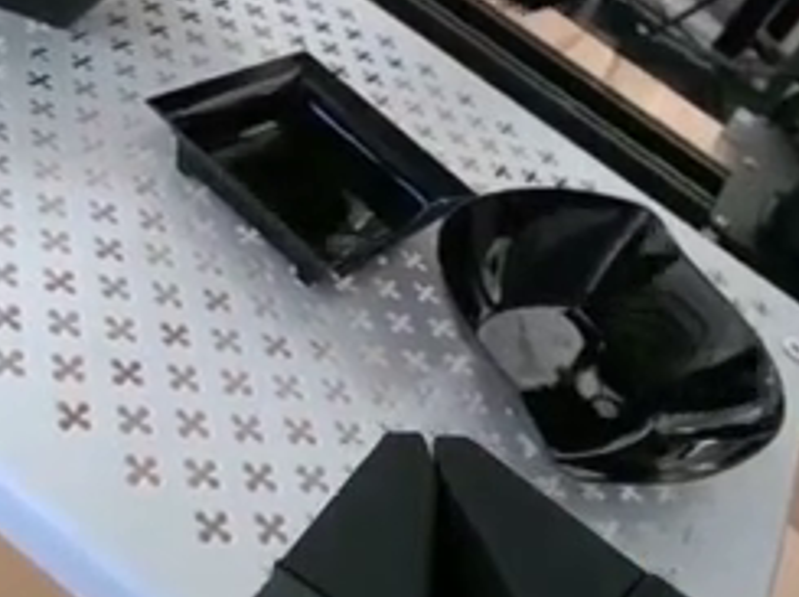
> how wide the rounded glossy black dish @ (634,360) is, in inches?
3.2 inches
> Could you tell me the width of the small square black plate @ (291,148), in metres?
0.060 metres
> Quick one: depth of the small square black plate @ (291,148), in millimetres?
264 millimetres
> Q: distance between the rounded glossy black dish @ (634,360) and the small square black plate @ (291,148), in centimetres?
9.7 centimetres
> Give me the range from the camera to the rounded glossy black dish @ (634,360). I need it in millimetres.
243 millimetres
